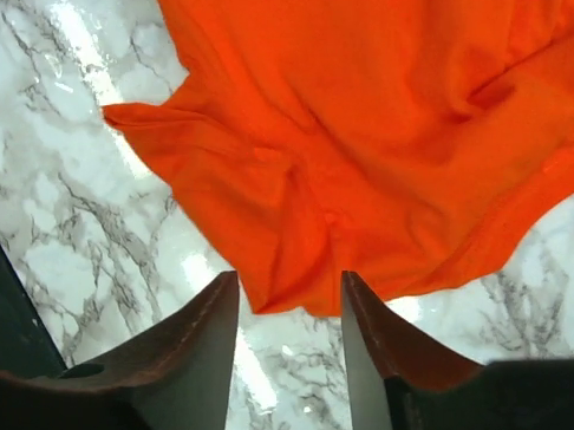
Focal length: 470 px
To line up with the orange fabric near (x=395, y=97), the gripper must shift right.
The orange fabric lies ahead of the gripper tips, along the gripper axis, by 0.192 m.
